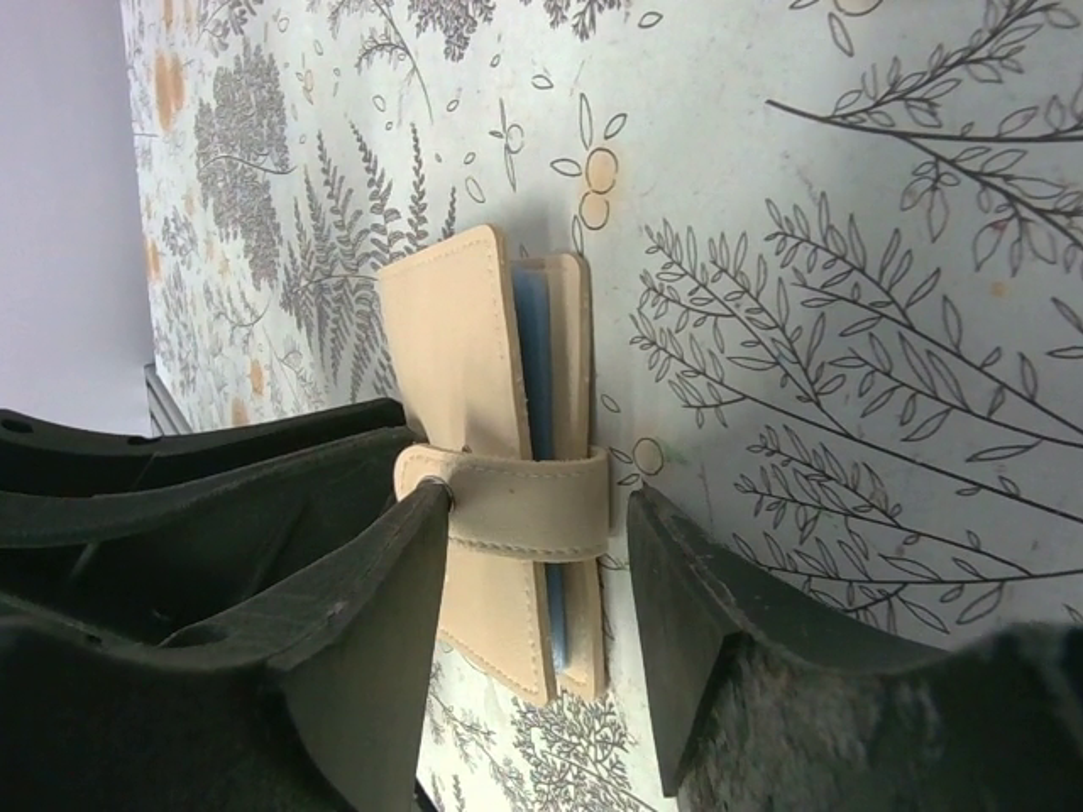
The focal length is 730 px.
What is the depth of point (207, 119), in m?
0.38
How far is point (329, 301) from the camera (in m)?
0.28
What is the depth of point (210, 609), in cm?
19.5
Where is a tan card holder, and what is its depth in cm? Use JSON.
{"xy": [532, 506], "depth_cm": 15.0}
